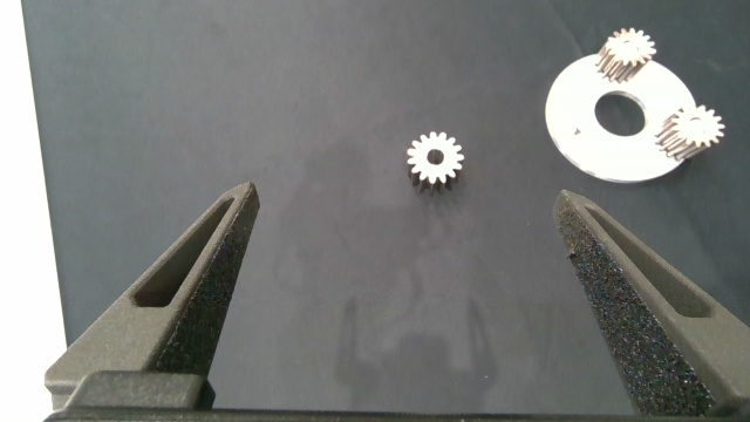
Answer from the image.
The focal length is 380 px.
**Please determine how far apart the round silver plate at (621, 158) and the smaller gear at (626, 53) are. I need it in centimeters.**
10.1 cm

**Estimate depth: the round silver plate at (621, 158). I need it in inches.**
14.1 in

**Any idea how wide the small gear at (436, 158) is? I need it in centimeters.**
4.8 cm

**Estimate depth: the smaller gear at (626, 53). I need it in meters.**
0.360 m

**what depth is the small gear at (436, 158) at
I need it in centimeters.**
36.4 cm

